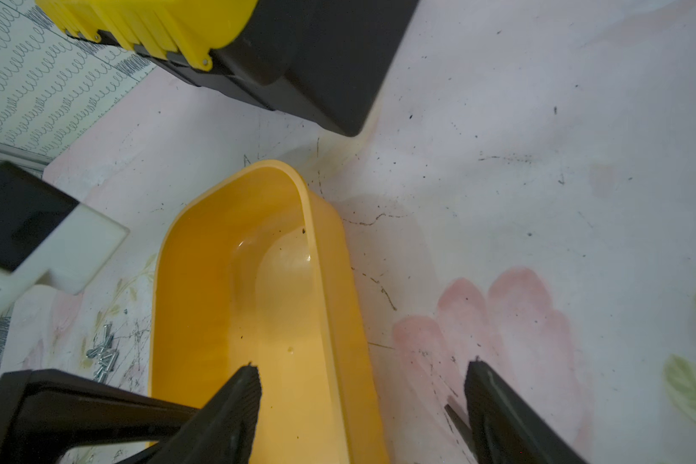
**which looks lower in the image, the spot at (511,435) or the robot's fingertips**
the spot at (511,435)

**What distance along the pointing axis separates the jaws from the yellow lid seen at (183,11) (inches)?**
3.2 inches

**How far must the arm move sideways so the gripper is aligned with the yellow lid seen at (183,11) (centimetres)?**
7.5 centimetres to the left

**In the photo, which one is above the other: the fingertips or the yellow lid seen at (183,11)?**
the yellow lid seen at (183,11)

